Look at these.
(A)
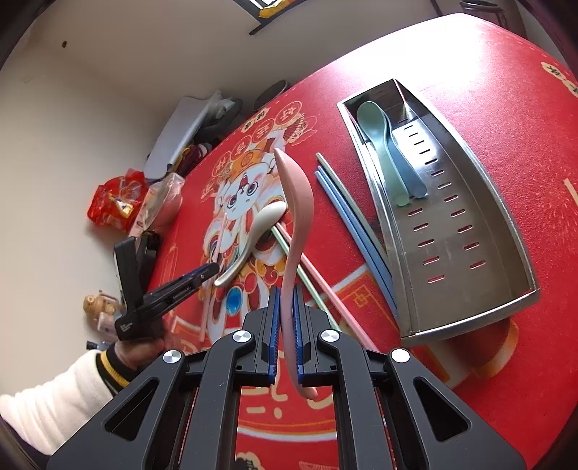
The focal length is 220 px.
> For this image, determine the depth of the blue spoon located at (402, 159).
Approximately 17.8 centimeters.
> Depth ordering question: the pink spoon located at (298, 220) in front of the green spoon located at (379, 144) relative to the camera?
Yes.
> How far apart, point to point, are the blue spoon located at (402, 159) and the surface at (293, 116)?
Approximately 29.4 centimeters.
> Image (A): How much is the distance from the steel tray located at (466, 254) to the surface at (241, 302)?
Approximately 25.1 centimeters.
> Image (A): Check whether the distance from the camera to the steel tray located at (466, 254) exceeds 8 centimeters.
Yes.
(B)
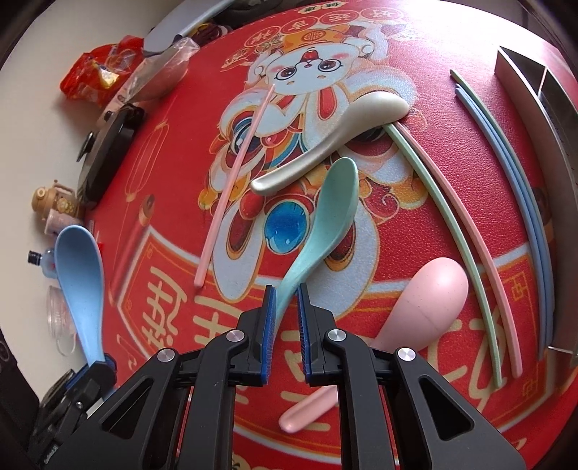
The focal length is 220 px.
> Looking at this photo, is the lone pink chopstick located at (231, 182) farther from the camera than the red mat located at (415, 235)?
Yes.
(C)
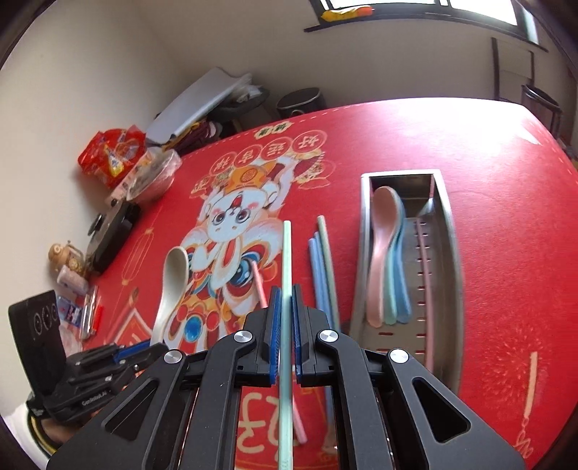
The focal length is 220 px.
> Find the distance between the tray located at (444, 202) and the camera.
Approximately 18.3 centimeters.
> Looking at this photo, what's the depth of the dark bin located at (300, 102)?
Approximately 90.6 centimeters.
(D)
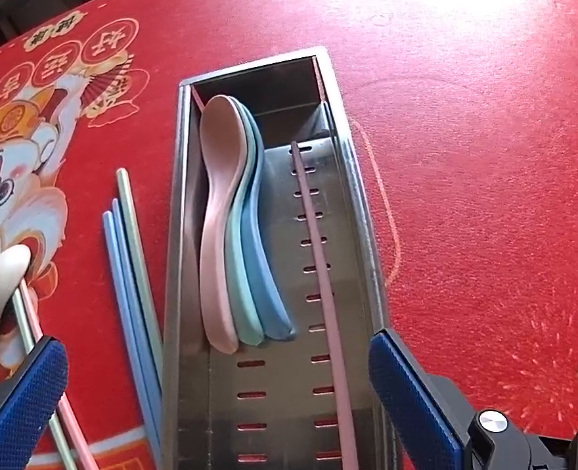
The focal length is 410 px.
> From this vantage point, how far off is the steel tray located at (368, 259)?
Approximately 16.8 centimeters.
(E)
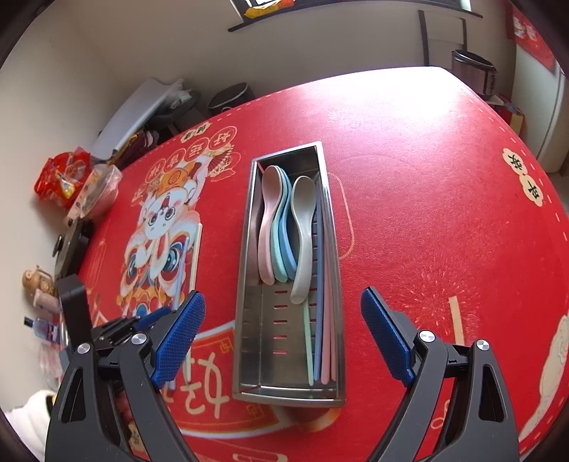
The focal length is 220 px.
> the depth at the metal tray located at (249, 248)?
Approximately 22.4 centimeters.
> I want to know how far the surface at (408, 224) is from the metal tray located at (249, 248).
Approximately 17.3 centimeters.
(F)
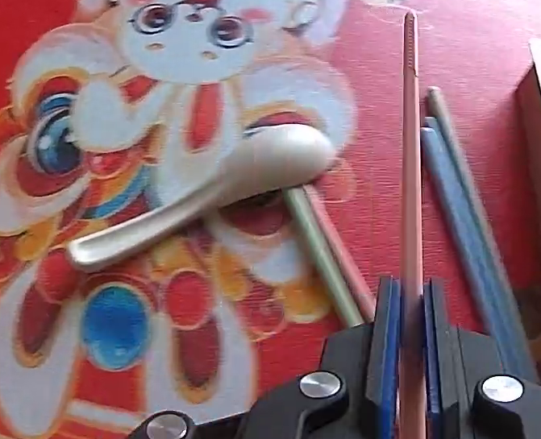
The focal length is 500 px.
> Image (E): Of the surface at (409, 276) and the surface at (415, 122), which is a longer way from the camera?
The surface at (415, 122).
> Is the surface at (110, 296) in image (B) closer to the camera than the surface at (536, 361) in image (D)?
No.
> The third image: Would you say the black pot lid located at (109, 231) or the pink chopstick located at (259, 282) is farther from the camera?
The black pot lid.
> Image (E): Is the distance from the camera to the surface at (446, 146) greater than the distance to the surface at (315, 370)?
Yes.
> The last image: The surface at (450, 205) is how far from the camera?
Approximately 25.3 centimeters.
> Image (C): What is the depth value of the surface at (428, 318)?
Approximately 16.8 centimeters.
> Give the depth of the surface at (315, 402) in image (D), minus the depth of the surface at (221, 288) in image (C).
-11.0 centimeters.
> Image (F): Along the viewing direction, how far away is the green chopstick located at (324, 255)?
Approximately 23.5 centimeters.
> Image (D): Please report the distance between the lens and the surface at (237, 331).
Approximately 19.4 centimeters.
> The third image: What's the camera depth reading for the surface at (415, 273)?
Approximately 19.8 centimeters.
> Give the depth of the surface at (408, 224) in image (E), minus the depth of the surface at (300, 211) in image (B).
5.3 centimeters.
